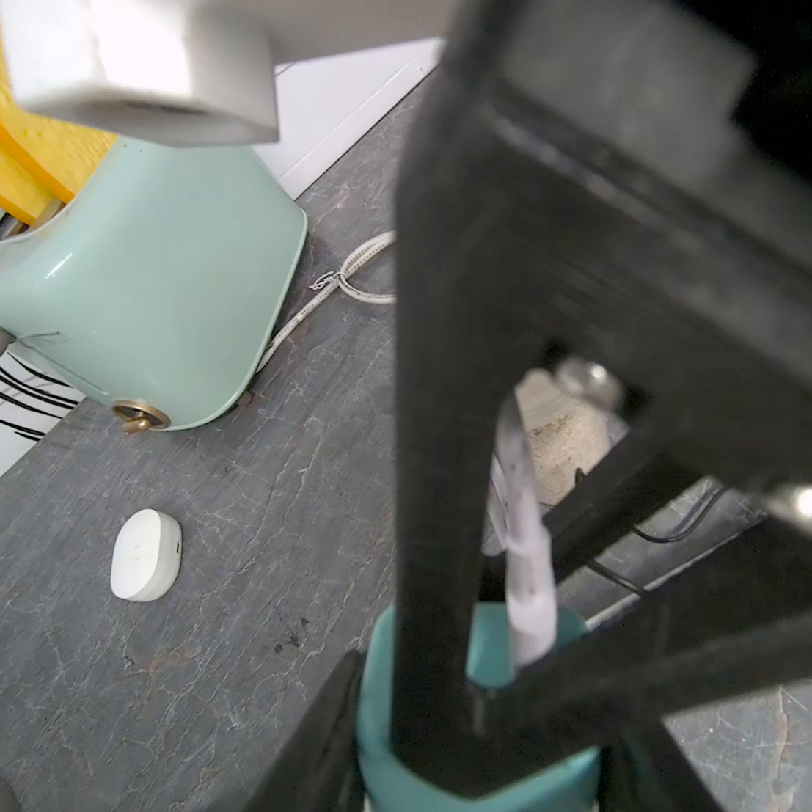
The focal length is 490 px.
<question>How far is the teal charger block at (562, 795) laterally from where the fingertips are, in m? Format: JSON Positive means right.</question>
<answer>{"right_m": 0.012}</answer>
